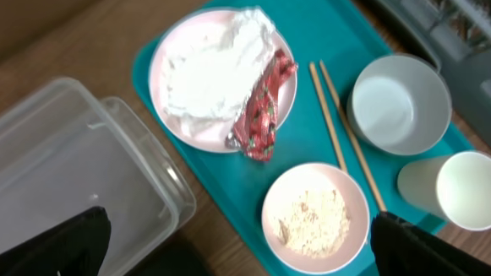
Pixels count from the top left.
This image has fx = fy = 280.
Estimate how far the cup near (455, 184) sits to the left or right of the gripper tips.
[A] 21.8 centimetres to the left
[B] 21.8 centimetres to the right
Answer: B
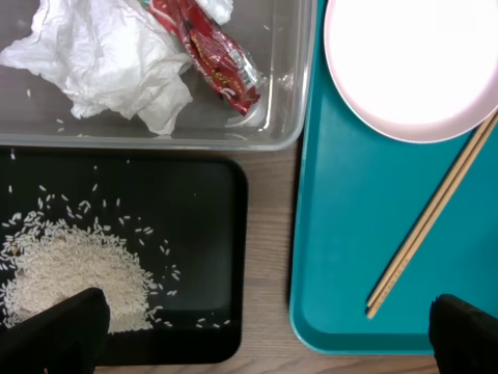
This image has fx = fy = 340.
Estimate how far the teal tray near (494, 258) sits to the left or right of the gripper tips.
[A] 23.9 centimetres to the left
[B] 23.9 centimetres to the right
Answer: B
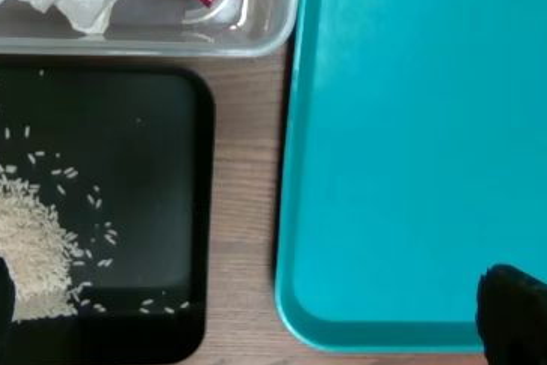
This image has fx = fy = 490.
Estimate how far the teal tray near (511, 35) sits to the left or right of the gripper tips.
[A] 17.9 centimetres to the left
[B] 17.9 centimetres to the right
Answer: B
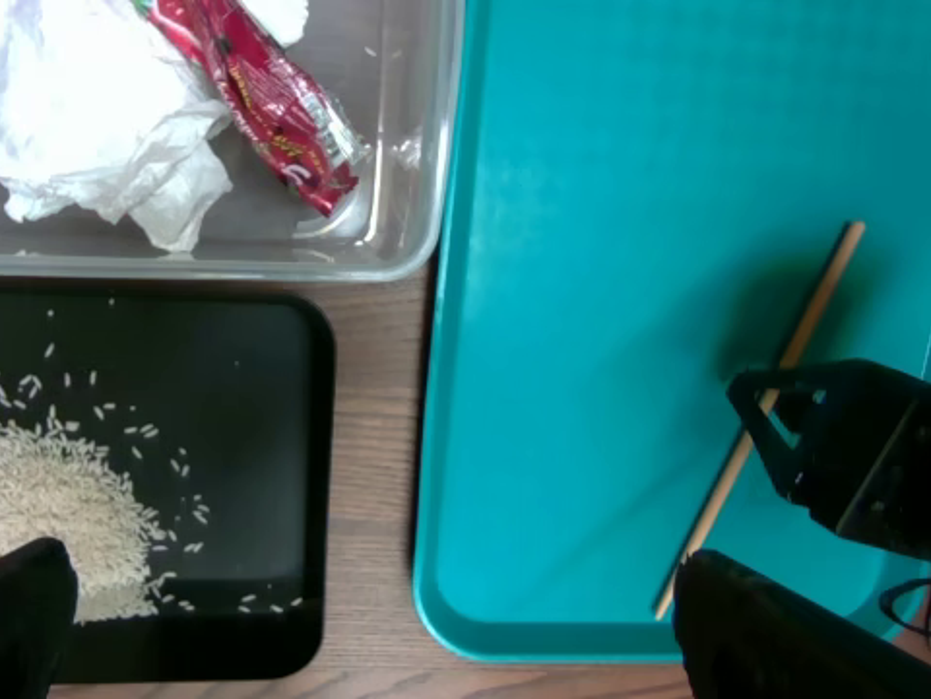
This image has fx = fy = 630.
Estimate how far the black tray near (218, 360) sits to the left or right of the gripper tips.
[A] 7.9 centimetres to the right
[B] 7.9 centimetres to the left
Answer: B
